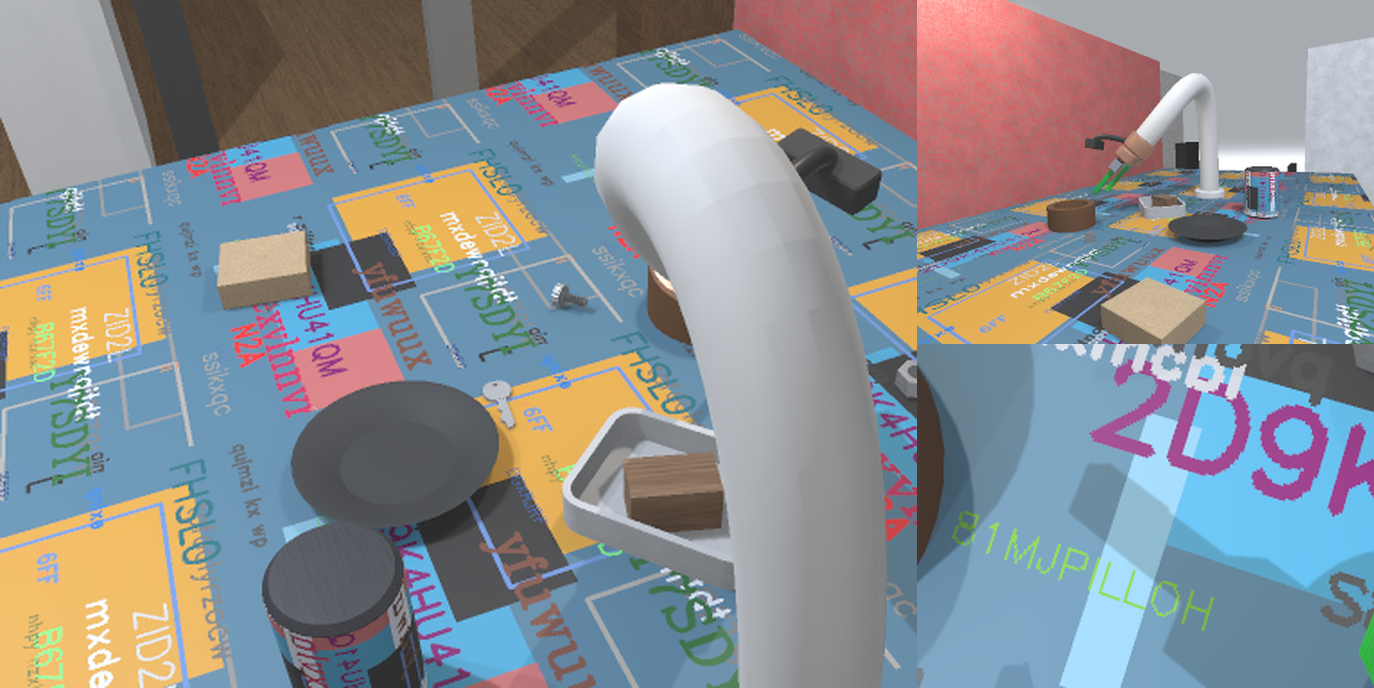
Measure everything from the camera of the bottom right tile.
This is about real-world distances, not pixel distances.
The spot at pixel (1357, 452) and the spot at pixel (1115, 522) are 6.0 cm apart.
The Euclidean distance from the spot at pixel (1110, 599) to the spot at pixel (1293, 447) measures 5.8 cm.
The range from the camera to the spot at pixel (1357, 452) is 16.4 cm.
